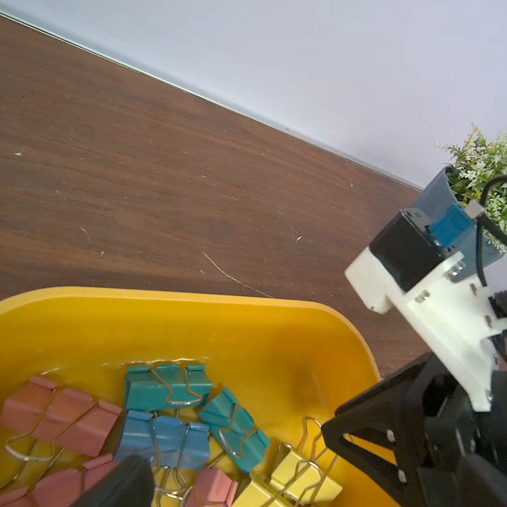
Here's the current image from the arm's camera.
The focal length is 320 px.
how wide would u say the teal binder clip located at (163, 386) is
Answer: roughly 2.9cm
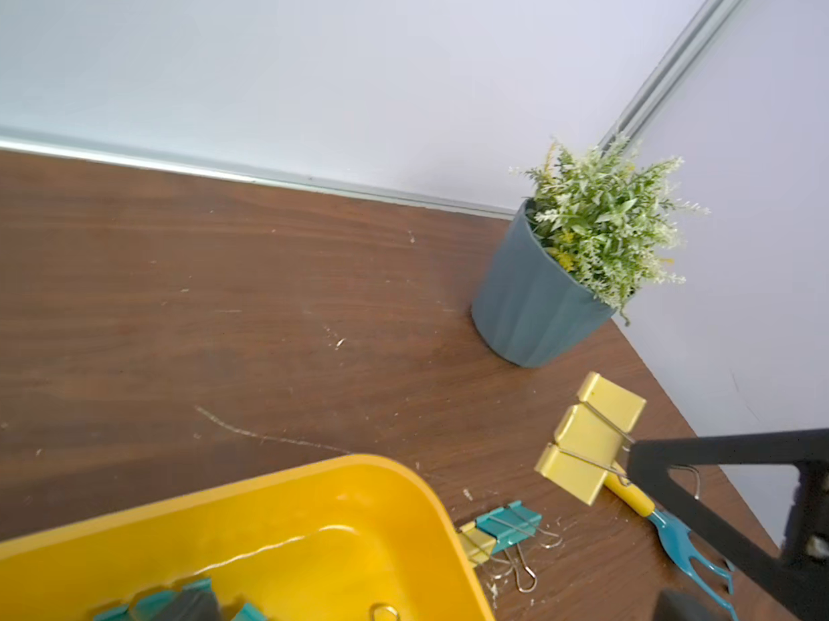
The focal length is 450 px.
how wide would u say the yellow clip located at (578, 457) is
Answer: roughly 2.7cm
